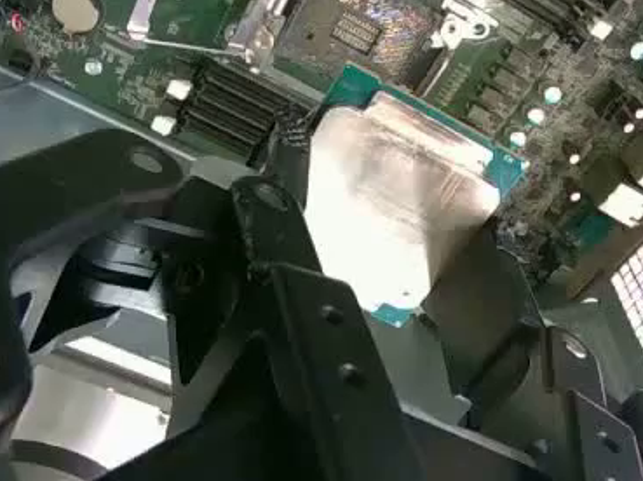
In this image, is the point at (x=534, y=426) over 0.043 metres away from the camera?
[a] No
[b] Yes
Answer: b
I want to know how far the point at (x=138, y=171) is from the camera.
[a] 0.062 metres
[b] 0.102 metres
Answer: b
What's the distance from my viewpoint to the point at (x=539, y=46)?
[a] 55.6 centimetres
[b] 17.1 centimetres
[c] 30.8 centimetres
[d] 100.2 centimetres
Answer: c
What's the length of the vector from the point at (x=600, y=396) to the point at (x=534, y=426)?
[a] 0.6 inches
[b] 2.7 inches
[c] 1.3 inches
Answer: a
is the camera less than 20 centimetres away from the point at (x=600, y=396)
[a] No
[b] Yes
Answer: b
